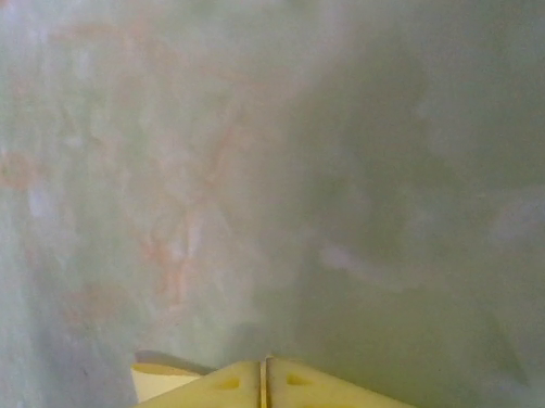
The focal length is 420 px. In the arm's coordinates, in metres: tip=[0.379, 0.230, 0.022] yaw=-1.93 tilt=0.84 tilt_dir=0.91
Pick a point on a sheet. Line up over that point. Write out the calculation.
Sheet: at (210, 158)
Spot straight below the gripper: (294, 360)
Error right in the image ≈ -0.027 m
Error up in the image ≈ 0.046 m
Image right, in the arm's axes = (cos(yaw), sin(yaw)) = (cos(-1.93), sin(-1.93)) = (-0.352, -0.936)
Image up, in the arm's axes = (-sin(yaw), cos(yaw)) = (0.936, -0.352)
Move = error right × image right + error up × image up = -0.027 × (-0.352, -0.936) + 0.046 × (0.936, -0.352) = (0.053, 0.009) m
Target = tip + move = (0.379, 0.230) + (0.053, 0.009) = (0.432, 0.239) m
Distance to move = √(0.053² + 0.009²) = 0.054 m
Lined up to begin with (within 0.02 m)? 0.054 ≥ 0.02, so no
